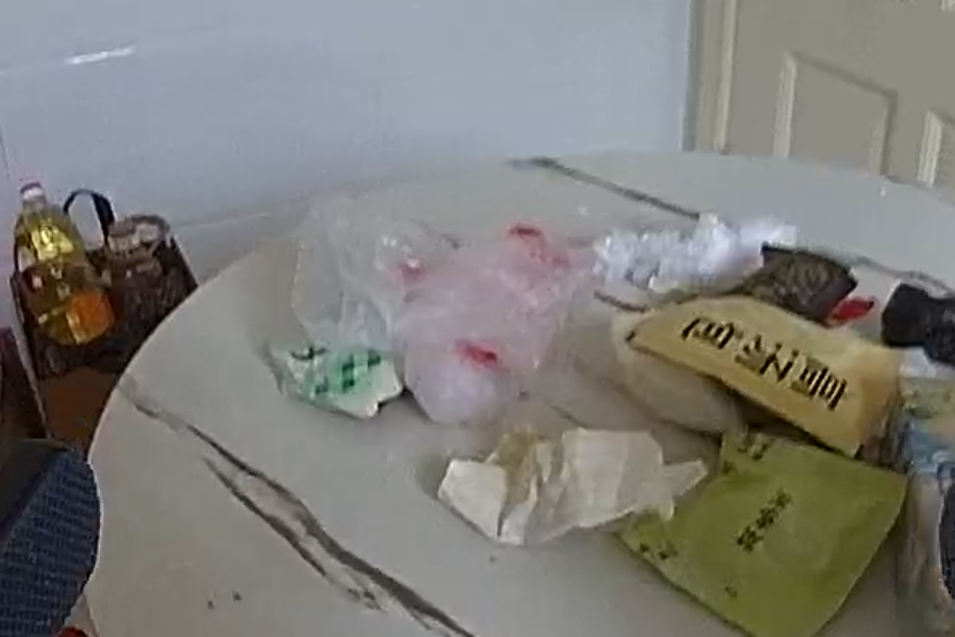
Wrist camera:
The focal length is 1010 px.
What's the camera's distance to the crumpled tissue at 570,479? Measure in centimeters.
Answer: I'd estimate 36.8 cm.
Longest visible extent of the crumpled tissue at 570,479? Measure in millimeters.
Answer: close to 83 mm
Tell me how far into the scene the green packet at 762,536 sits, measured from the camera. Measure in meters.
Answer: Maybe 0.329 m.
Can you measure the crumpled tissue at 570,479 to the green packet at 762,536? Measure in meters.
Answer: Around 0.077 m.
